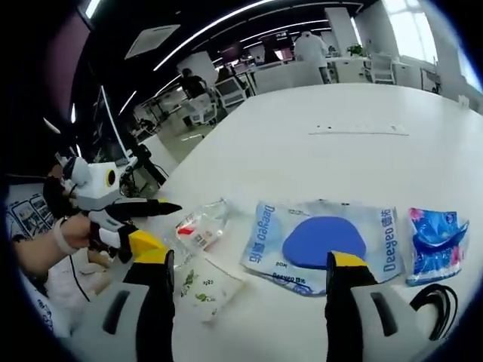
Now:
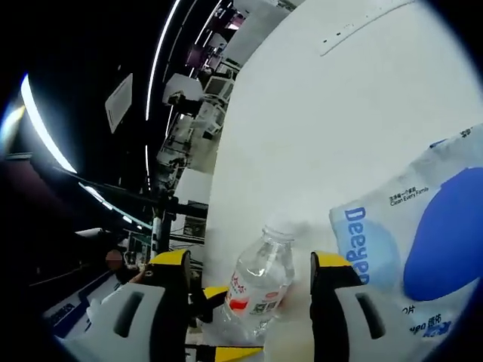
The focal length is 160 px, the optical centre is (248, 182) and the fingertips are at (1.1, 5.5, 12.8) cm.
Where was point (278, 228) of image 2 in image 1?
[230, 199]
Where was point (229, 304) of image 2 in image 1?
[177, 231]
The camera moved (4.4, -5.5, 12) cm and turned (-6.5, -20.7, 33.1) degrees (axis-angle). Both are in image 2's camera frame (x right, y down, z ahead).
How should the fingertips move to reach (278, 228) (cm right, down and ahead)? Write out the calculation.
Same point in image 1: (230, 199)
Lens distortion: small
Corrected for the turn = (230, 199) rotated by (6.5, 20.7, -33.1) degrees = (293, 172)
Parallax in y = 172 - 228 = -56 px
Pixels from centre = 172 - 182 = -10 px
Depth = (focal length * move down - pixels from centre * move ahead) / parallax = (160 * (-5.5) - (-10) * 12) / (-56) = (-880 - (-120)) / (-56) = -760 / (-56) = 13.6 cm
Right of the camera ≈ 2.7 cm
Down from the camera ≈ 4.0 cm
From the fingertips = (right, down, depth) - fingertips = (2.7, 4.0, 13.6) - (1.1, 5.5, 12.8) = (1.6, -1.5, 0.8) cm
Between the fingers? maybe
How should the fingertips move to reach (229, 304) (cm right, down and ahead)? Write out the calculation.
Same point in image 1: (177, 231)
Lens distortion: too large to triangulate
Depth ≈ 13.3 cm
Right of the camera ≈ -2.1 cm
Down from the camera ≈ 13.0 cm
From the fingertips = (right, down, depth) - fingertips = (-2.1, 13.0, 13.3) - (1.1, 5.5, 12.8) = (-3.2, 7.5, 0.5) cm
Between the fingers? no
